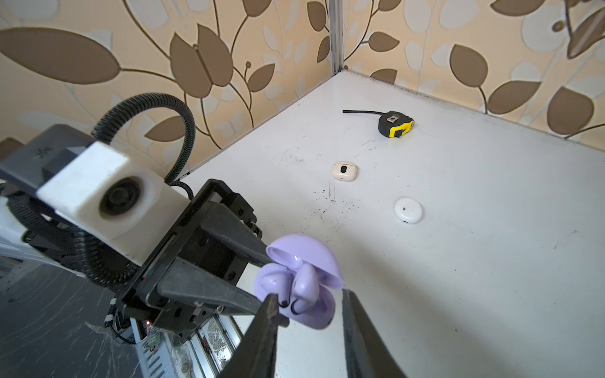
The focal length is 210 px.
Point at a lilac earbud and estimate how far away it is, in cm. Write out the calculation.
Pixel: (305, 285)
Endpoints: (291, 288), (319, 288)
Size in pixels = 319 - 291 = 28 px
Actual size: about 1.4 cm
Distance = focal length * actual size / size in pixels = 210 * 1.4 / 28 = 10.5 cm
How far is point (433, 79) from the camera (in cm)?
61.8
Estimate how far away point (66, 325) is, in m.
0.37
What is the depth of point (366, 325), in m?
0.07
